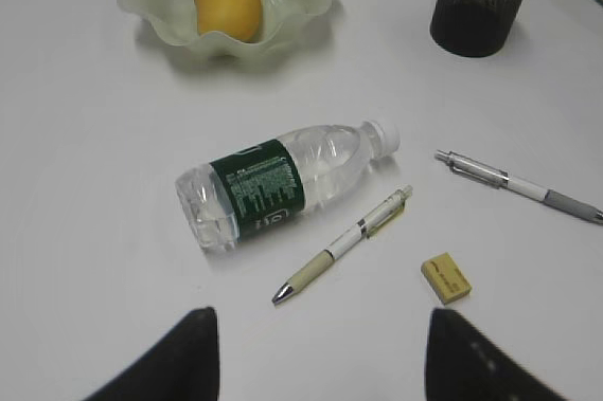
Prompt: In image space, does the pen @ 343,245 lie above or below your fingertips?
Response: Above.

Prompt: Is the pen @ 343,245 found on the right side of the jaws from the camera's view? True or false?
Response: True.

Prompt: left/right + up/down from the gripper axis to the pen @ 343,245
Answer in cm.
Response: 2.1 centimetres to the right / 9.2 centimetres down.

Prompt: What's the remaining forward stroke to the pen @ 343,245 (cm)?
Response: 25.3 centimetres.

